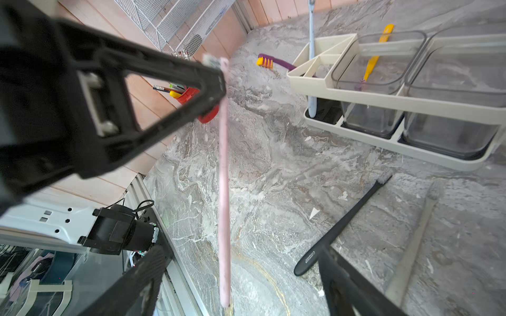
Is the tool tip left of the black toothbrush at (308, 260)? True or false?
true

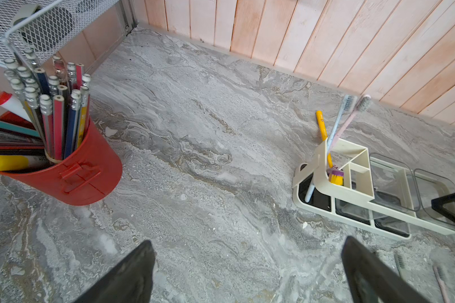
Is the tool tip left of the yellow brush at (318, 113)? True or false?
true

